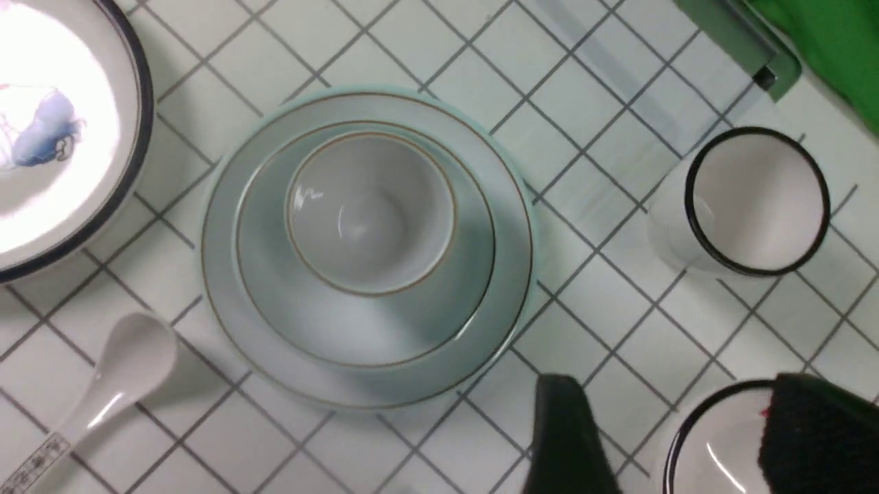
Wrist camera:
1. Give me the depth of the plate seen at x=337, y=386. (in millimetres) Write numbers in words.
three hundred twenty-five millimetres
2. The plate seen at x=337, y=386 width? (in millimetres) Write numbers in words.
one hundred seventy-six millimetres
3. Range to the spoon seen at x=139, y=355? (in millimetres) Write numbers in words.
three hundred eighteen millimetres
